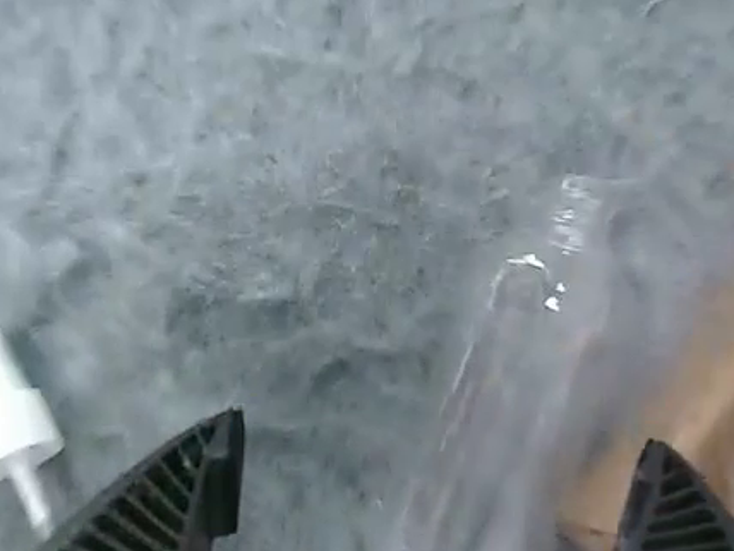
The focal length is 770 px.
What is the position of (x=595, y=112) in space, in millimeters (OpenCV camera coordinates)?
(73, -52, 256)

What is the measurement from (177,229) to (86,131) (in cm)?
4.6

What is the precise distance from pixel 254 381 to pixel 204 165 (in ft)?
0.236

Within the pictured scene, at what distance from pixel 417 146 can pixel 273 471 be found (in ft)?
0.365

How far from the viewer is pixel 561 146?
25.2 cm

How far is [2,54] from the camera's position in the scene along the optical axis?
0.841 ft

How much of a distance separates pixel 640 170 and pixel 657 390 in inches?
2.75

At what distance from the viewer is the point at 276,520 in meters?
0.215

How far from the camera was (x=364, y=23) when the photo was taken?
0.264 meters

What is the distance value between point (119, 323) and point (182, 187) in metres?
0.047

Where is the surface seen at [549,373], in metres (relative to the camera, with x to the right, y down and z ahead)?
(0.054, 0.029, 0.230)

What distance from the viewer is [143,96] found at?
253mm

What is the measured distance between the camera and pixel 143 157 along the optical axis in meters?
0.247

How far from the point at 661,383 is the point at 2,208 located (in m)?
0.208

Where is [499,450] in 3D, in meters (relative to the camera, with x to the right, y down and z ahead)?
(0.038, 0.051, 0.223)

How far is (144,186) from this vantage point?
9.61 inches

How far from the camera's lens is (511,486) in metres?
0.220

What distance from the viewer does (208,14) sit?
0.263 m
